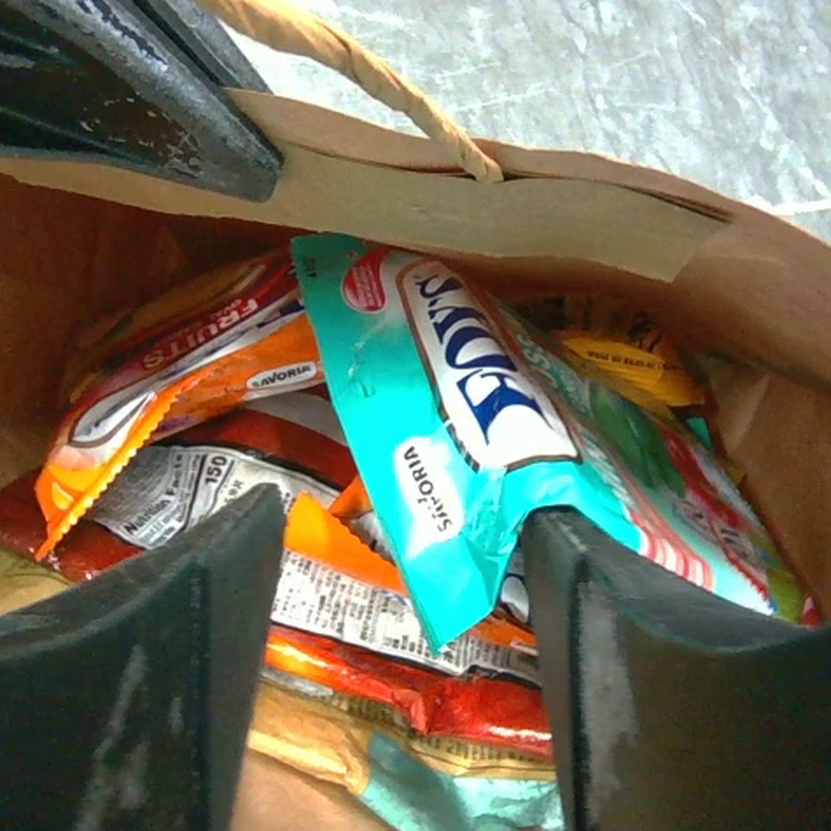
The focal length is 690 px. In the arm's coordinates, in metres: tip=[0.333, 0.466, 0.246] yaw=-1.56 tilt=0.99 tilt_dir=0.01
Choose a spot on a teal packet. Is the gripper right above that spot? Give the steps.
Teal packet: at (476, 427)
Going straight down, the gripper lands at: (415, 492)
Offset right in the picture ≈ 0.013 m
Offset up in the picture ≈ 0.014 m
Picture right, in the arm's axes = (cos(yaw), sin(yaw)) = (cos(-1.56), sin(-1.56)) = (0.011, -1.000)
Picture up, in the arm's axes = (-sin(yaw), cos(yaw)) = (1.000, 0.011)
Move = offset right * picture right + offset up * picture up = 0.013 * (0.011, -1.000) + 0.014 * (1.000, 0.011) = (0.014, -0.013) m
Target = tip + move = (0.333, 0.466) + (0.014, -0.013) = (0.347, 0.453) m
Length of the move = sqrt(0.014^2 + (-0.013)^2) = 0.019 m
Lined up (within 0.02 m)? 0.019 < 0.02, so yes
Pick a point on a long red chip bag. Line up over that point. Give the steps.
Long red chip bag: at (228, 340)
Going straight down, the gripper lands at: (415, 492)
Offset right in the picture ≈ -0.060 m
Offset up in the picture ≈ 0.048 m
Picture right, in the arm's axes = (cos(yaw), sin(yaw)) = (cos(-1.56), sin(-1.56)) = (0.011, -1.000)
Picture up, in the arm's axes = (-sin(yaw), cos(yaw)) = (1.000, 0.011)
Move = offset right * picture right + offset up * picture up = -0.060 * (0.011, -1.000) + 0.048 * (1.000, 0.011) = (0.047, 0.061) m
Target = tip + move = (0.333, 0.466) + (0.047, 0.061) = (0.380, 0.527) m
Length of the move = sqrt(0.047^2 + 0.061^2) = 0.077 m
Lined up before the move (within 0.02 m)? 0.077 >= 0.02, so no
